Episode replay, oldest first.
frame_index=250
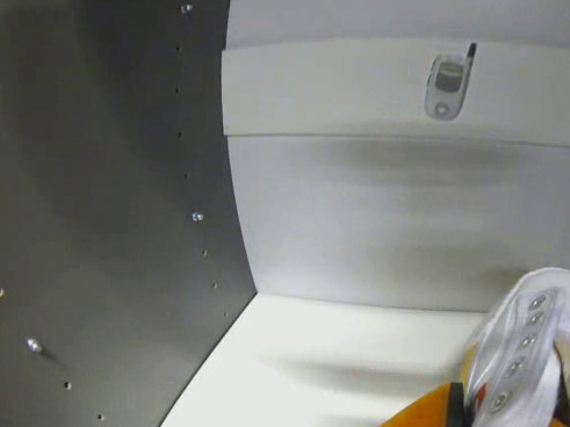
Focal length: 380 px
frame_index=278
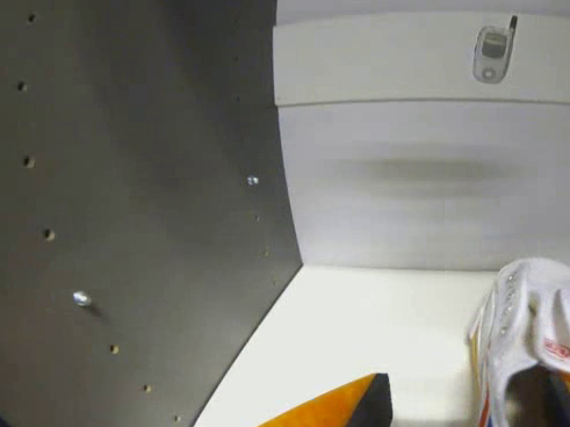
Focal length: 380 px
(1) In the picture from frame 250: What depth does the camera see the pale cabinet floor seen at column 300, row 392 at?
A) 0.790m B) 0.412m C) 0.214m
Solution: C)
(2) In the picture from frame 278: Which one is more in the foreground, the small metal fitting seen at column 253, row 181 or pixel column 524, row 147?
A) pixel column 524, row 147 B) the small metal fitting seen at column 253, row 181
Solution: A)
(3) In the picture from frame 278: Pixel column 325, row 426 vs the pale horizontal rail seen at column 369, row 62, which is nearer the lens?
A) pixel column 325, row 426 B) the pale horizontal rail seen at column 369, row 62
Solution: A)
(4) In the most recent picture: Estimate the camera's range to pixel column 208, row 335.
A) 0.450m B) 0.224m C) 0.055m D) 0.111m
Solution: B)
